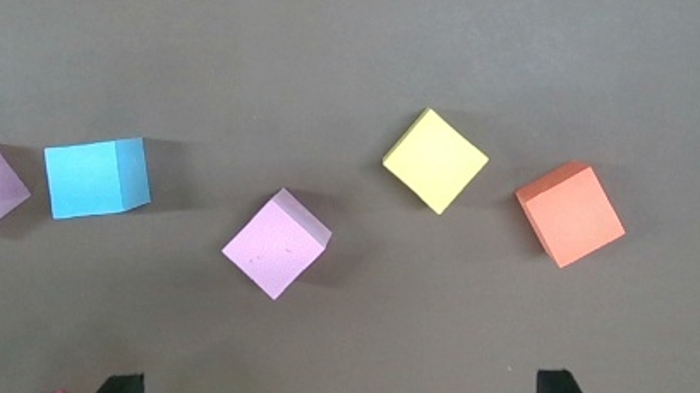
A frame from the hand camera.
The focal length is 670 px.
### Listing them left to right as the camera sees them, which should I name first, the matte blue cube located at (x=100, y=177) or the small red matte foam cube located at (x=565, y=203)?
the matte blue cube

### If the matte blue cube located at (x=100, y=177) slid straight toward the gripper, which way would it move across this image, right or left?
right

### Hand placement for shoving the small red matte foam cube located at (x=565, y=203) toward the gripper: left or right side of it, from the camera's view?
right

### Reading the picture downward from its upper edge, which comes last, the pink block located at (x=283, y=241) or the matte blue cube located at (x=100, y=177)?
the pink block

